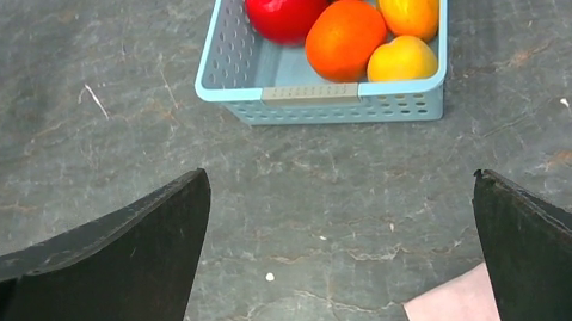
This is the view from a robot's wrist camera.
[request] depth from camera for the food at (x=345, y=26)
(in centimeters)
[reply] 39.7 cm
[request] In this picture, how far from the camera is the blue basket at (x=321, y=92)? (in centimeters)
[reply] 35.5 cm
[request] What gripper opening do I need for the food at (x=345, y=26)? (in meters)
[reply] 0.056 m
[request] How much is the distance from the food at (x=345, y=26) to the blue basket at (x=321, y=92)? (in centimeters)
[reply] 7.4 cm
